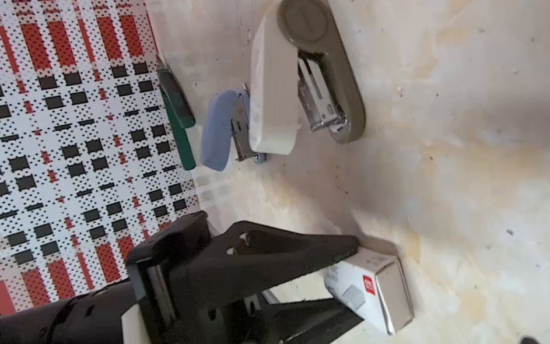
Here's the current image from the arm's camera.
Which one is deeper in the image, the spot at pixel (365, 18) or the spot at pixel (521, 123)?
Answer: the spot at pixel (365, 18)
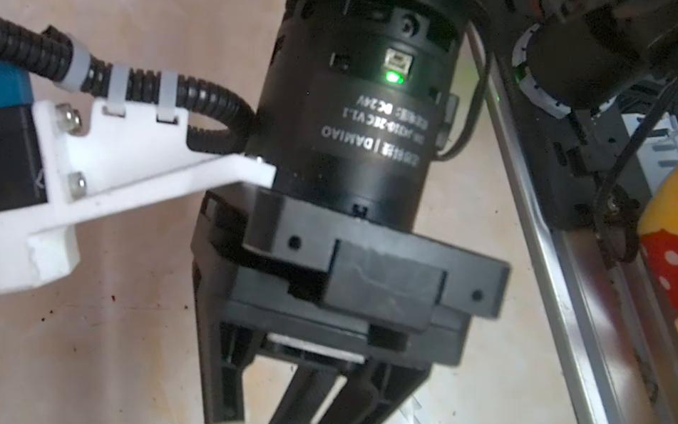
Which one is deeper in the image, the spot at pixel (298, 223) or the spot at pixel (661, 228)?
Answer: the spot at pixel (661, 228)
